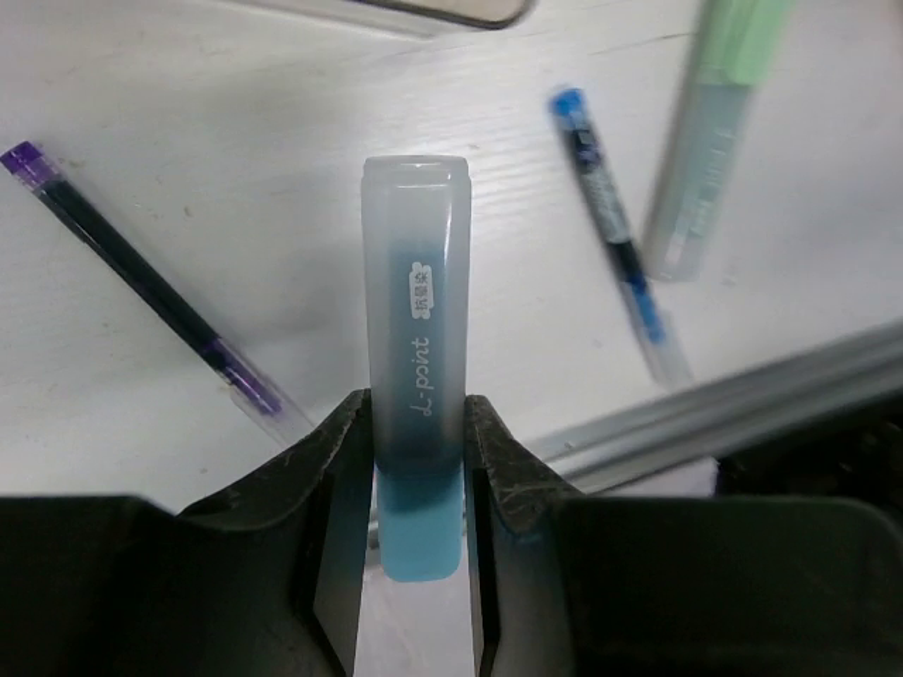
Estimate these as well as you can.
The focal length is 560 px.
Which is the more distant of the purple pen at 144,292 and the light-blue highlighter at 416,325? Reply in plain English. -> Of the purple pen at 144,292 and the light-blue highlighter at 416,325, the more remote from the camera is the purple pen.
Measure the width of the light-blue highlighter at 416,325 from the image. Reply in plain English. -> To grasp the light-blue highlighter at 416,325, the gripper must open about 2.2 centimetres.
